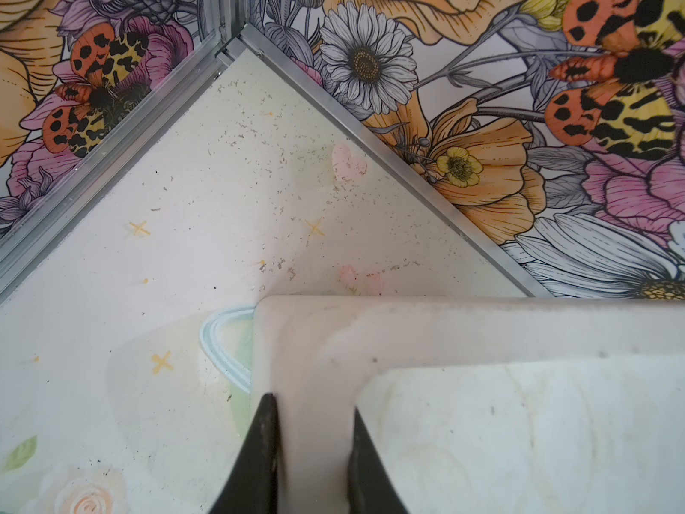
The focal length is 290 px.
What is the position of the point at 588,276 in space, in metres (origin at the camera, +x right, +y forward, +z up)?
(0.306, 0.397, -0.022)

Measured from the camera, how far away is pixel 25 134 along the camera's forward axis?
22.7 centimetres

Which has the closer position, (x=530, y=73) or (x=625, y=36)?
(x=625, y=36)

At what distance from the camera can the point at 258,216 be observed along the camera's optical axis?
0.328 meters

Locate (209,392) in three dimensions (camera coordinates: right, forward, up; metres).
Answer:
(-0.139, 0.287, -0.131)

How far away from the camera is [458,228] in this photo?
1.334ft

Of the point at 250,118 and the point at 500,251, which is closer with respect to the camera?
the point at 250,118

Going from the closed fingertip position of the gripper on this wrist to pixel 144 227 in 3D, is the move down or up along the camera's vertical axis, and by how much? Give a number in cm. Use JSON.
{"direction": "up", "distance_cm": 7.8}

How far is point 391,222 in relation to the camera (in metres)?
0.380

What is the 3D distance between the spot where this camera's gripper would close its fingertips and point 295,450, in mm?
20

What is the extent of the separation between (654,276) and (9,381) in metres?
0.656

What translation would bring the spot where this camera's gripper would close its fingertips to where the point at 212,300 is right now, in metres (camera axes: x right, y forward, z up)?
(-0.132, 0.204, 0.005)

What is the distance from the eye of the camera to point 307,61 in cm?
36.3

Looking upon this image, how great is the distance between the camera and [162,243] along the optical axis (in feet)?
0.965

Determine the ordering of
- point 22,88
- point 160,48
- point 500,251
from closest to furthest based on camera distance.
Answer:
point 22,88 → point 160,48 → point 500,251

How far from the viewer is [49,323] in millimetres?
255

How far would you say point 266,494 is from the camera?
0.212 ft

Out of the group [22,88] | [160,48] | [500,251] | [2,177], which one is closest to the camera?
[22,88]

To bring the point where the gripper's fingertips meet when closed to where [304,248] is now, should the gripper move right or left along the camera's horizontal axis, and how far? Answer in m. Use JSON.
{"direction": "left", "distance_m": 0.037}

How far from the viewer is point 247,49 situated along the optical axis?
0.359 meters

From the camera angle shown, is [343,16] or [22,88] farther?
[343,16]

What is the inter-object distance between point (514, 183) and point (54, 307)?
50.1 cm

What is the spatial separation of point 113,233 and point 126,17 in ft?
0.649

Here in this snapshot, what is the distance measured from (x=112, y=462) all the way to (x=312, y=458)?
308 millimetres

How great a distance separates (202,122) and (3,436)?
1.144ft

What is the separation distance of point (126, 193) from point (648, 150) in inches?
19.01

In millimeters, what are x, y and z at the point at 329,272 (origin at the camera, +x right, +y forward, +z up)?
(-18, 344, -16)
